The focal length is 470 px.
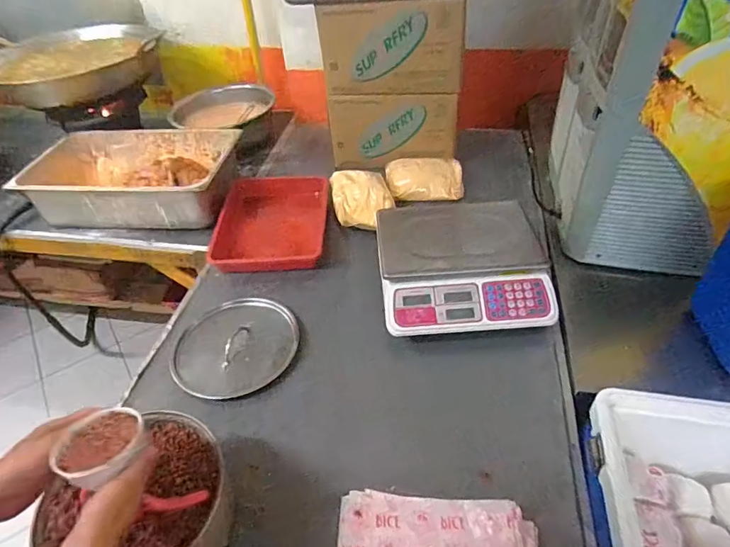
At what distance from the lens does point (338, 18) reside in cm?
112.4

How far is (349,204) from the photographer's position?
1209 millimetres

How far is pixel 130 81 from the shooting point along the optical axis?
149.3 cm

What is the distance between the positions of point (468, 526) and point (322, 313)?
474mm

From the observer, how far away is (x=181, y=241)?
3.989 ft

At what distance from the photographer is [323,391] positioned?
0.883m

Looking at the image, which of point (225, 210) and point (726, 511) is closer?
point (726, 511)

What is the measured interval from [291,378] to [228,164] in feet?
2.141

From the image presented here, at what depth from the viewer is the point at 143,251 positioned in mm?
1263

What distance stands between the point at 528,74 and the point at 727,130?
0.753 metres

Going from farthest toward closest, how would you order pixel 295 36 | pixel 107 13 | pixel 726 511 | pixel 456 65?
pixel 107 13, pixel 295 36, pixel 456 65, pixel 726 511

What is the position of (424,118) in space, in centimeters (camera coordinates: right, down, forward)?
(16.0, -42.0, 127.2)

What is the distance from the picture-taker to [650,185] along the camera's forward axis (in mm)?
859

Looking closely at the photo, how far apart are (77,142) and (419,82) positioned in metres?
1.005

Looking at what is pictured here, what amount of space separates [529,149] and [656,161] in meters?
0.575

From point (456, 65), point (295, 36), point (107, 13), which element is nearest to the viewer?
point (456, 65)

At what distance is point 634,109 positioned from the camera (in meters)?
0.783

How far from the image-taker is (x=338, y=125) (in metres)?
1.338

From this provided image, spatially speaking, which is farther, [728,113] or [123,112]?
[123,112]

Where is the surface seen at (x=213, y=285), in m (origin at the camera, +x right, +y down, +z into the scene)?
(-0.345, 0.027, 1.069)

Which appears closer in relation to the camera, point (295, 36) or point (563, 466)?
point (563, 466)

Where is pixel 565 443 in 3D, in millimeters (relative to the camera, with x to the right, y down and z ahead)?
(324, 274, 758)

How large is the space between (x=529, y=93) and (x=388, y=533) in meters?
1.294
